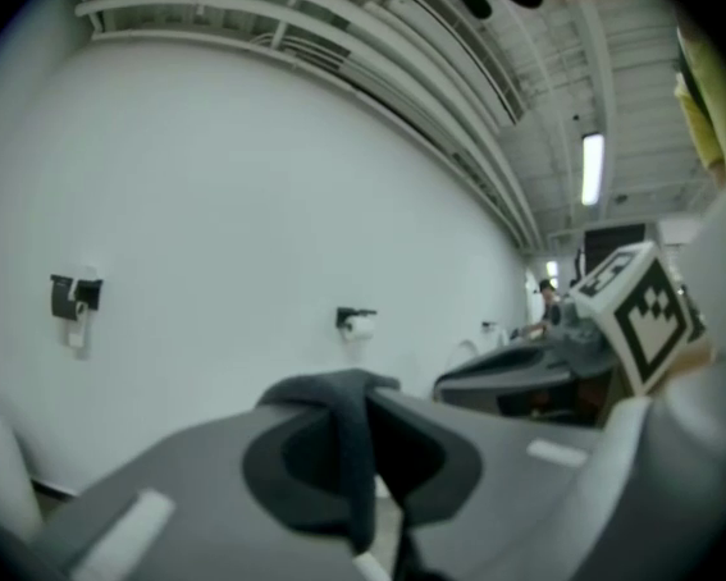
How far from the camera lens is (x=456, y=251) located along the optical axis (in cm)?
156.3

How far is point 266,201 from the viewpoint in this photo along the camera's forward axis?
2.288 ft

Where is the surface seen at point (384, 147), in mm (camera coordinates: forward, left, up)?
(1138, -156, 968)

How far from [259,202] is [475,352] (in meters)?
1.374

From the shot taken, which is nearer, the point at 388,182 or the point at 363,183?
the point at 363,183

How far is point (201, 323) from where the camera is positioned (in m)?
0.540

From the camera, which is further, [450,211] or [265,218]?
[450,211]

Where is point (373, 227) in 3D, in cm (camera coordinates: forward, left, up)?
(102.3, -5.7, 34.6)

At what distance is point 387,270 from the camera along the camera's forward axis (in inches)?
41.86

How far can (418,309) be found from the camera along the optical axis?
1.203 metres

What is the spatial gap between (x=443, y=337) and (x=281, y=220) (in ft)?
4.284

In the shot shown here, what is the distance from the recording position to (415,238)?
4.042 feet

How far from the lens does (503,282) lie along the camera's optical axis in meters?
2.417

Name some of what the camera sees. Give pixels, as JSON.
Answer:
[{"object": "dark cloth", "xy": [356, 467]}]

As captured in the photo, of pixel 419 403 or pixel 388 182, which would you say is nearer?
pixel 419 403

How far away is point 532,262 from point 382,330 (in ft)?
15.391

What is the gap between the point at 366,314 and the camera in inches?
33.20

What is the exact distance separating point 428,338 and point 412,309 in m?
0.265
